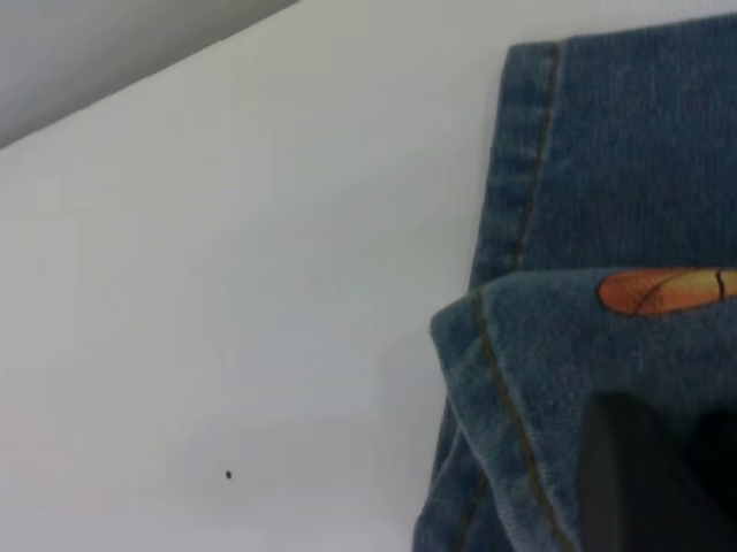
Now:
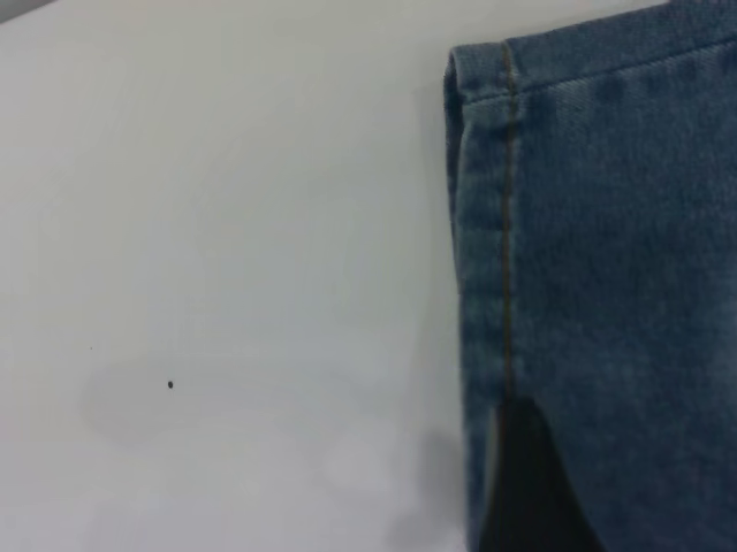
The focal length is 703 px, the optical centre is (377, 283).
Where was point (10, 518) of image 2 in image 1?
out of view
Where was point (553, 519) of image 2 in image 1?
on the gripper
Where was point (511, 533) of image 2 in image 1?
on the gripper
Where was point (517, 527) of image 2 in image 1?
on the gripper
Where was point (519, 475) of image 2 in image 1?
on the gripper
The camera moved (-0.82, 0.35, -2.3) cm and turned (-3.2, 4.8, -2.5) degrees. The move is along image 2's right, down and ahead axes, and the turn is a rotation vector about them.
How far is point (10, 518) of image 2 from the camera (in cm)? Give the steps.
Match in image 1: out of view, so can't triangulate
Depth by eye ≈ 24.9 cm
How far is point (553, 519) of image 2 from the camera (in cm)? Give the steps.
Match in image 1: it moves with the camera, so can't triangulate
Depth by eye ≈ 8.8 cm
